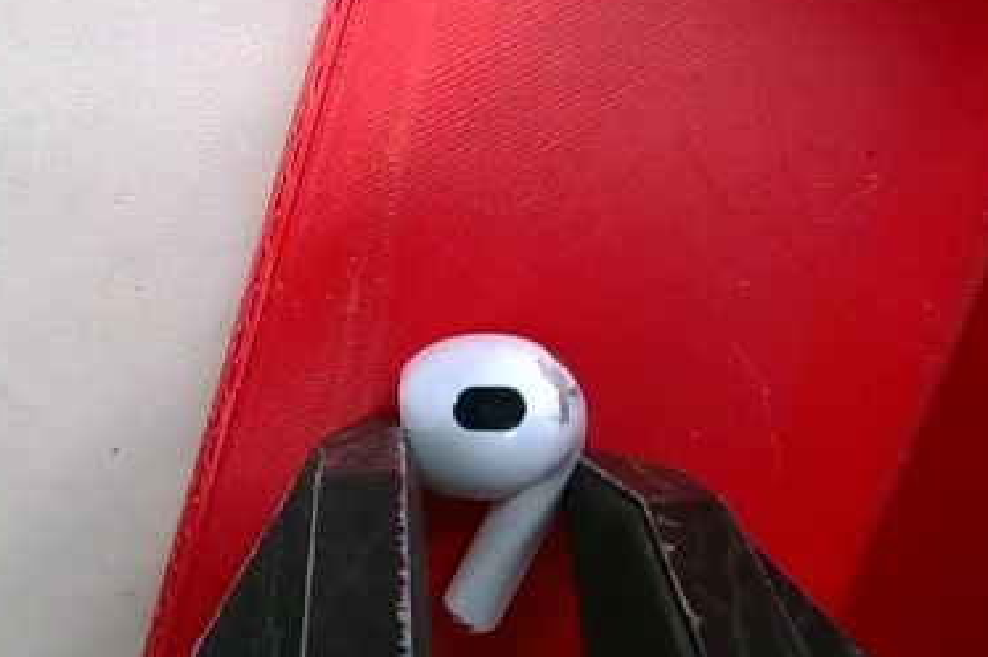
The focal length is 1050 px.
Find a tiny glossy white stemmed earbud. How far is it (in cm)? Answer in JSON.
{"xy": [494, 411], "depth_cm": 9.2}
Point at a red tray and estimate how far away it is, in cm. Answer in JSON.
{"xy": [835, 101], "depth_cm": 10.7}
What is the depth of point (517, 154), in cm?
10.4
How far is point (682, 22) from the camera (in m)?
0.104
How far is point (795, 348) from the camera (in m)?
0.111
